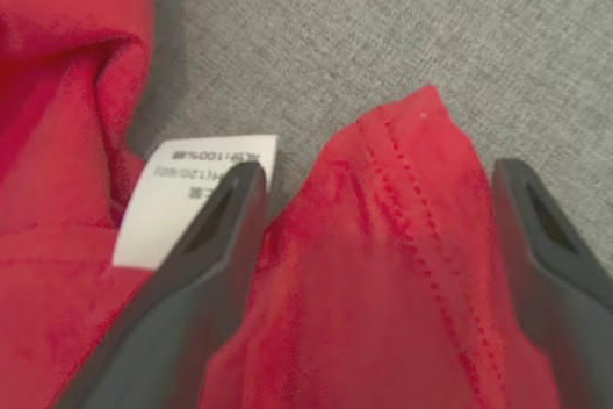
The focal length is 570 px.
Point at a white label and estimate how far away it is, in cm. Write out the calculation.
Pixel: (188, 163)
Edge pixels: (118, 237), (251, 135)
Apparent size = sqrt((251 - 118)**2 + (237 - 135)**2) = 168 px
True size ~ 3.2 cm
Depth = focal length * true size / apparent size = 570 * 3.2 / 168 = 10.9 cm
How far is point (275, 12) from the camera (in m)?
0.140
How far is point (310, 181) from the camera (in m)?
0.119
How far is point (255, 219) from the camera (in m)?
0.097
